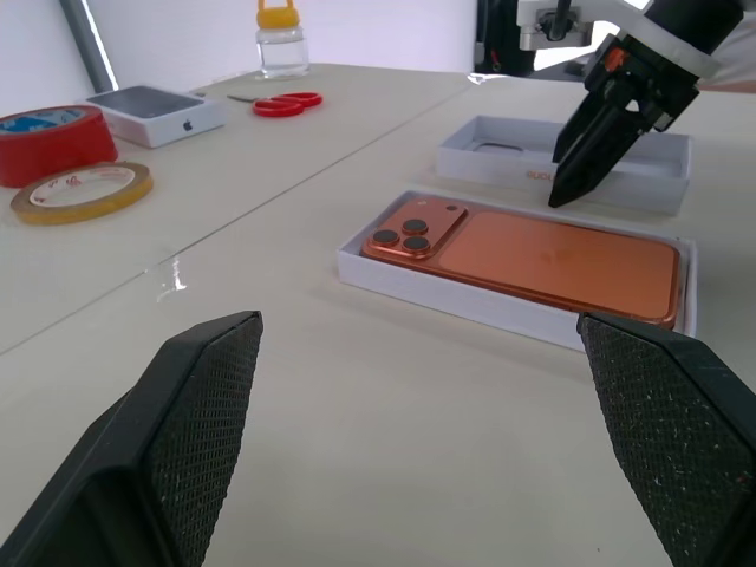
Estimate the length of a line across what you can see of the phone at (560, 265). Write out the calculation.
True size ≈ 15.7 cm
Edge pixels: (377, 228), (679, 289)
Size in the image = √((679 - 377)² + (289 - 228)²) = 308 px
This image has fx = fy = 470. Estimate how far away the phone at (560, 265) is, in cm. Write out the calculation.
Distance from the camera = focal length · true size / size in the image = 470 · 15.7 / 308 = 24.0 cm
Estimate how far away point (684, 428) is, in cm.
6.8
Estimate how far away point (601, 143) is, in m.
0.283
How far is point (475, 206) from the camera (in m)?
0.297
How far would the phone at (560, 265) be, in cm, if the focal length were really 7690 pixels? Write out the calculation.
Distance from the camera = focal length · true size / size in the image = 7690 · 15.7 / 308 = 392.0 cm
